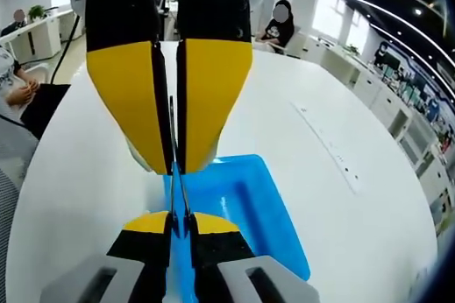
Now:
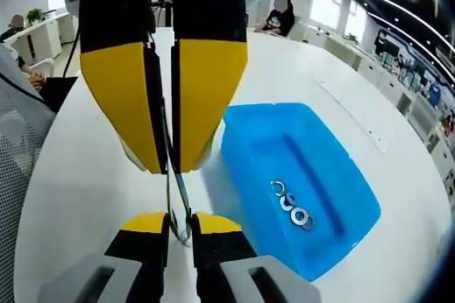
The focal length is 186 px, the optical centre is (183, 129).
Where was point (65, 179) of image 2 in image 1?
[43, 207]
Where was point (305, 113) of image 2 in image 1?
[258, 167]
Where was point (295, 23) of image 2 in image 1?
[294, 33]
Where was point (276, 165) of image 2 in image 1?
[220, 214]
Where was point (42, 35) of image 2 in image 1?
[42, 33]
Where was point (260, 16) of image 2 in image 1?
[261, 24]
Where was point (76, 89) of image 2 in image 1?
[57, 117]
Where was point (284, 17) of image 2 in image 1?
[283, 28]
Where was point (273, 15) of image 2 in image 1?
[272, 24]
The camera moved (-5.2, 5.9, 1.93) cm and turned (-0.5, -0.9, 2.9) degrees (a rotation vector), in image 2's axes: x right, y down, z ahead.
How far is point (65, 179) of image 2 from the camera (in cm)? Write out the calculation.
Same point in image 1: (43, 207)
Lens distortion: too large to triangulate
Depth ≈ 16.5 cm
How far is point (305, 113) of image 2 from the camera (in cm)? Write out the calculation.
Same point in image 1: (258, 167)
Lens distortion: too large to triangulate
Depth ≈ 19.3 cm
